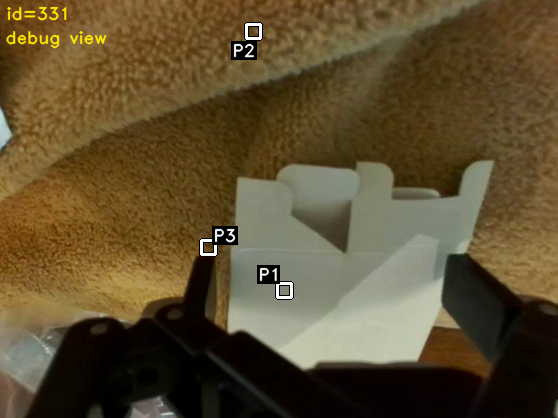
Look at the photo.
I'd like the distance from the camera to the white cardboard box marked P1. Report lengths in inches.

around 6.1 inches

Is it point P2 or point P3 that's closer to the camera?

point P2

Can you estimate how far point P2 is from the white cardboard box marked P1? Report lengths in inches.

around 3.5 inches

